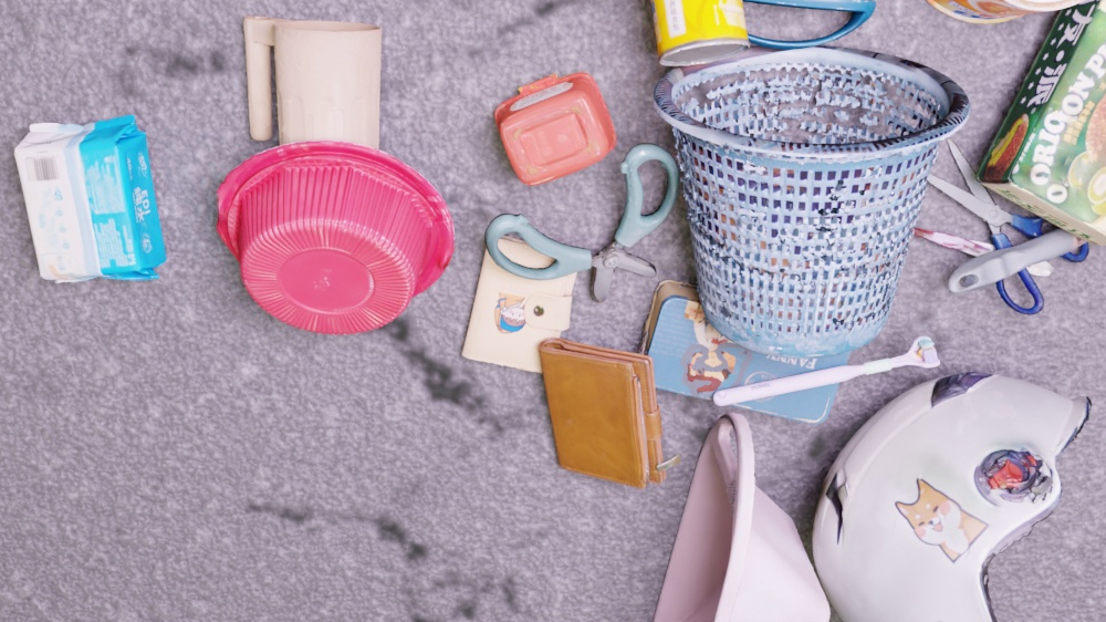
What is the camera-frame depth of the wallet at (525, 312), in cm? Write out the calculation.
Opposite edges: (522, 241), (494, 365)
Real size across the view ≈ 11.2 cm
Apparent size = √((522 - 494)² + (365 - 241)²) = 127 px
Focal length ≈ 1010 px
Distance from the camera = focal length · real size / apparent size = 1010 · 11.2 / 127 = 89.1 cm
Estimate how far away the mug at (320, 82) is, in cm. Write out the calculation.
Opposite edges: (246, 82), (380, 82)
Real size across the view ≈ 10.8 cm
Apparent size = 380 - 246 = 134 px
Distance from the camera = focal length · real size / apparent size = 1010 · 10.8 / 134 = 81.4 cm
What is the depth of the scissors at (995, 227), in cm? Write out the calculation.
Opposite edges: (947, 146), (1089, 253)
Real size across the view ≈ 15.2 cm
Apparent size = √((1089 - 947)² + (253 - 146)²) = 178 px
Distance from the camera = focal length · real size / apparent size = 1010 · 15.2 / 178 = 86.2 cm
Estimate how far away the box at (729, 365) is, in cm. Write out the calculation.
Opposite edges: (644, 324), (838, 389)
Real size across the view ≈ 17.8 cm
Apparent size = √((838 - 644)² + (389 - 324)²) = 205 px
Distance from the camera = focal length · real size / apparent size = 1010 · 17.8 / 205 = 87.7 cm
